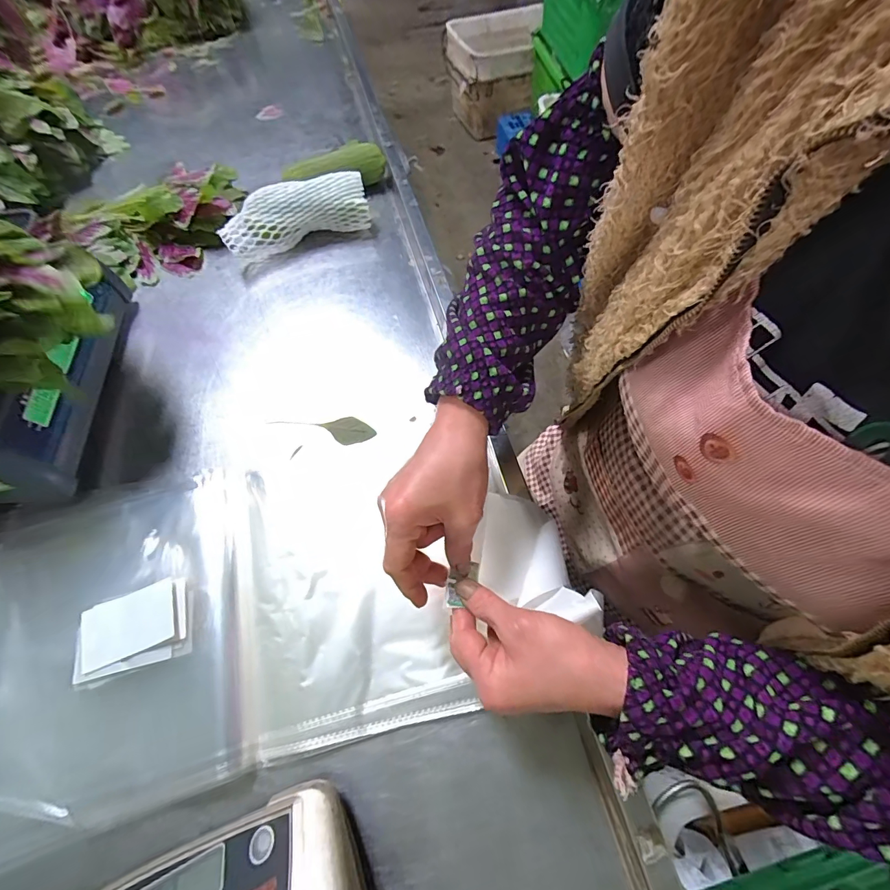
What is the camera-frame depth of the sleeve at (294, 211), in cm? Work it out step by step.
Edge pixels: (217, 234), (364, 191)
Physical size across the view ≈ 23.3 cm
Apparent size = sqrt((364 - 217)^2 + (234 - 191)^2) = 153 px
Focal length ≈ 410 px
Distance from the camera = focal length * physical size / apparent size = 410 * 23.3 / 153 = 62.4 cm
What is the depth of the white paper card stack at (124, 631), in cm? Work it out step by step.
Edge pixels: (72, 683), (185, 581)
Physical size across the view ≈ 14.1 cm
Apparent size = sqrt((185 - 72)^2 + (683 - 581)^2) = 152 px
Distance from the camera = focal length * physical size / apparent size = 410 * 14.1 / 152 = 38.0 cm
